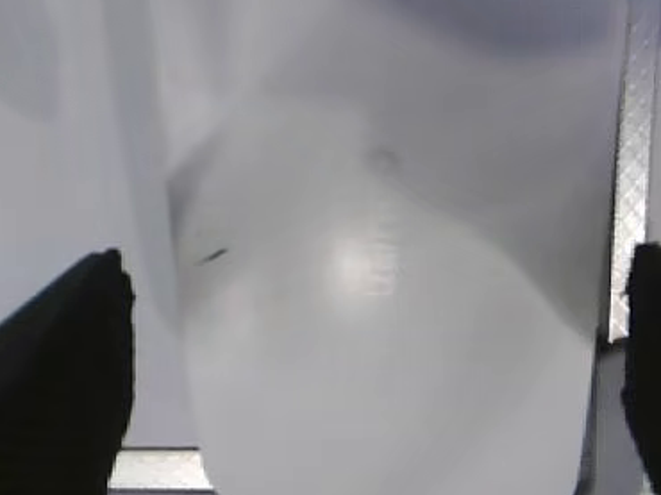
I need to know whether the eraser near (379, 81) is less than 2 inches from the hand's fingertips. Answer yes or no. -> yes
